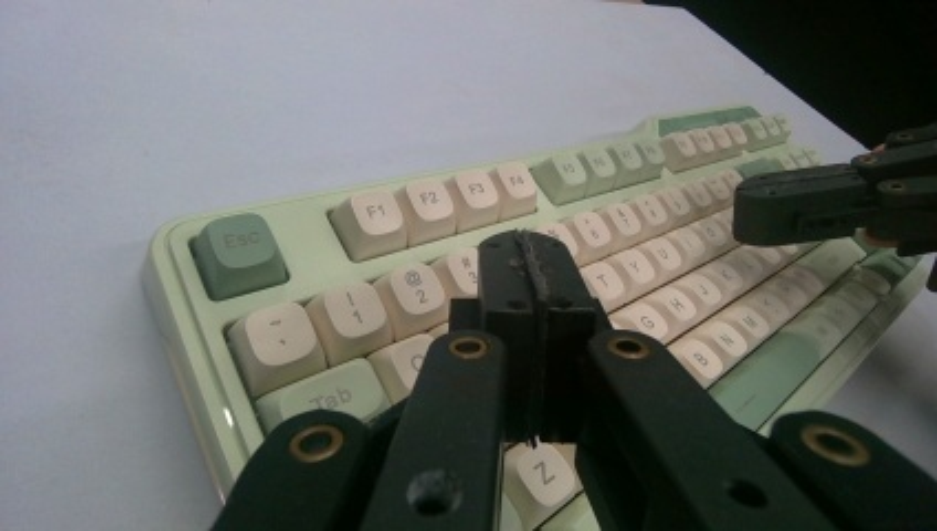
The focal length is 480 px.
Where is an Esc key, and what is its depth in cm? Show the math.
Location: (237, 253)
Endpoints: (197, 269), (274, 243)
Size in the image = sqrt((274 - 197)**2 + (269 - 243)**2) = 81 px
Physical size ~ 2.0 cm
Distance = focal length * physical size / size in the image = 480 * 2.0 / 81 = 11.9 cm
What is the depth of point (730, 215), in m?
0.223
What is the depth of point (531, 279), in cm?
8.0
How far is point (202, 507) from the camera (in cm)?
11.5
